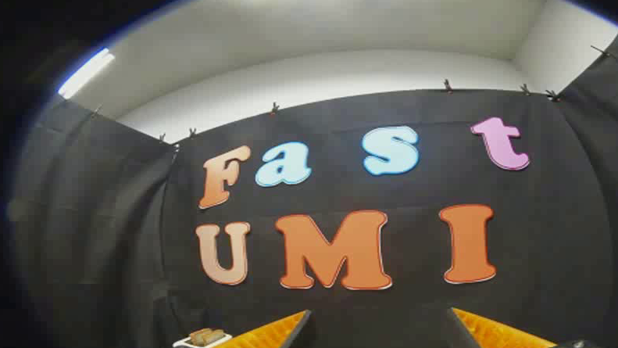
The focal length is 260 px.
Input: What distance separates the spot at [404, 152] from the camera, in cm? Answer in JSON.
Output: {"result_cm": 70.3}
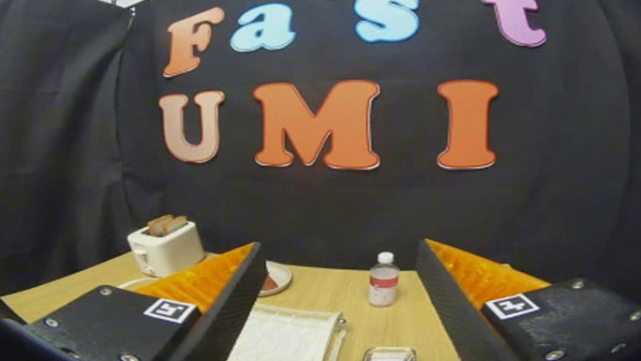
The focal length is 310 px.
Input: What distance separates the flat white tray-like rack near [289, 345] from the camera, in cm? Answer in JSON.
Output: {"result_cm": 53.5}
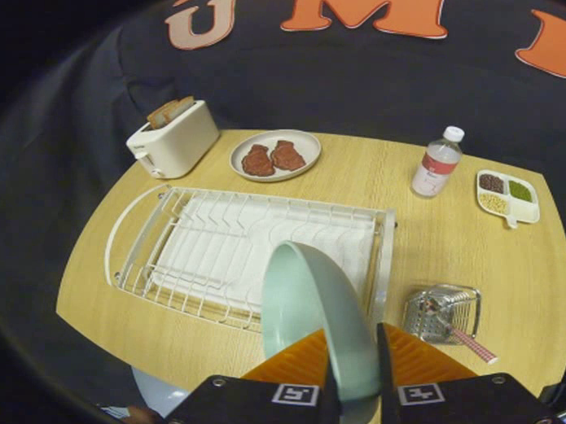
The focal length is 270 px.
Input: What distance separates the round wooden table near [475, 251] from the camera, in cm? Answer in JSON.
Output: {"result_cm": 38.0}
